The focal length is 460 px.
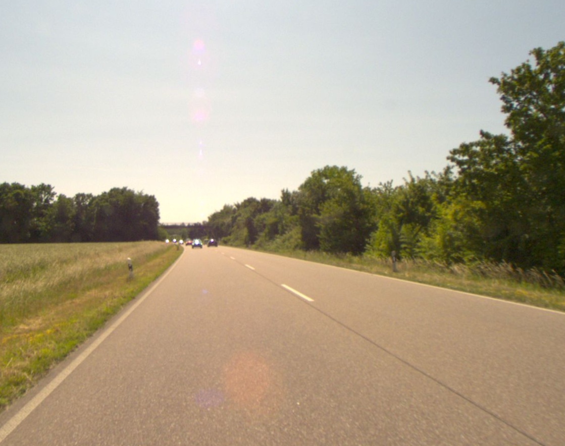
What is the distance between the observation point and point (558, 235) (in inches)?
646

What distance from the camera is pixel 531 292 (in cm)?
1397

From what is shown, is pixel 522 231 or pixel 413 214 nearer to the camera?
pixel 522 231

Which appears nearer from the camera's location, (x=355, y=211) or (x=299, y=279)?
(x=299, y=279)

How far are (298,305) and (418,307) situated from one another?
8.66 ft

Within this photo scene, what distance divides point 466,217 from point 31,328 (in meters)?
16.7

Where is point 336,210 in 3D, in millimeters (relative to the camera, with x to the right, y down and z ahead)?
(3614, -864, 36225)

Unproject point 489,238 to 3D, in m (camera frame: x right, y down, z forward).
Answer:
(7.65, 0.67, 19.44)

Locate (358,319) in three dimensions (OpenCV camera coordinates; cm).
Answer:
(136, 190, 926)

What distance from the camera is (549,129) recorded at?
17.1m

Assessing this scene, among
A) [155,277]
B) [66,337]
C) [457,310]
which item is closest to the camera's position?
[66,337]

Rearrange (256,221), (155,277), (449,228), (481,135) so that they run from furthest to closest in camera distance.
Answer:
(256,221), (449,228), (155,277), (481,135)

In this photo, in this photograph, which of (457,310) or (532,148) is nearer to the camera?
(457,310)

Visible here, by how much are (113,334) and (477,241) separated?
15578mm

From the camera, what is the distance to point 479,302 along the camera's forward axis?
11.5 metres

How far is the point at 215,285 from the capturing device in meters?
15.7

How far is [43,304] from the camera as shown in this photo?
10922 millimetres

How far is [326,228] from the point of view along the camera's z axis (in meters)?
38.8

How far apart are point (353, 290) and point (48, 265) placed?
15.4 m

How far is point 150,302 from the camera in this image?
1155 centimetres

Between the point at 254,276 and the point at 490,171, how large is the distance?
9550 mm

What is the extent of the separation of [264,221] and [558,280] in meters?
56.1

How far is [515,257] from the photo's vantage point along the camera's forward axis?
18.2 meters
